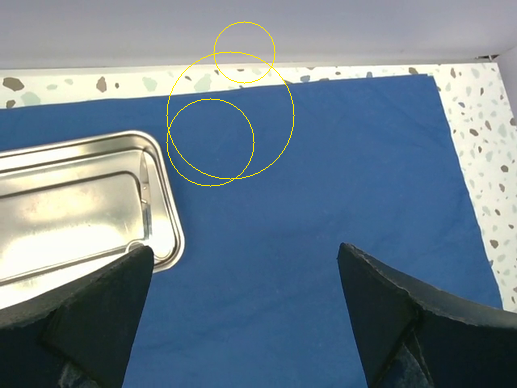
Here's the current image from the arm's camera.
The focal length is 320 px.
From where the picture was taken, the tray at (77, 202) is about 14.3 inches away.
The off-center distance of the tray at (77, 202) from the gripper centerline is 8.1 inches left.
